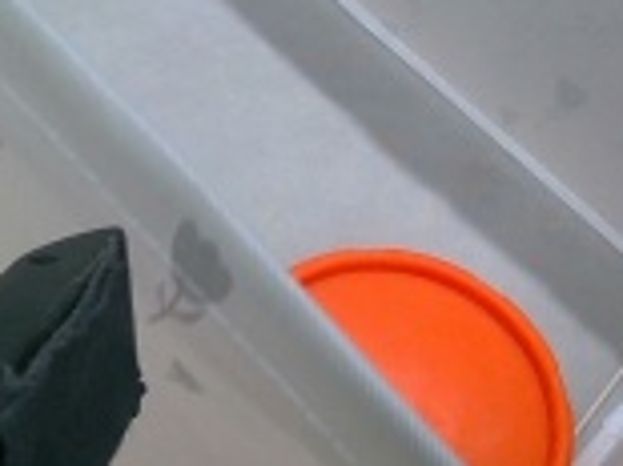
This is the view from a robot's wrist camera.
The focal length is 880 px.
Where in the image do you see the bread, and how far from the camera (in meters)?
This photo doesn't show any bread.
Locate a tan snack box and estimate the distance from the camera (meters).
No tan snack box in view, so I can't say.
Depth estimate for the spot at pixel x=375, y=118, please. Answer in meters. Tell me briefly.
0.465m, roughly.
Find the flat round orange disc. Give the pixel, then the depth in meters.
x=448, y=371, 0.374m
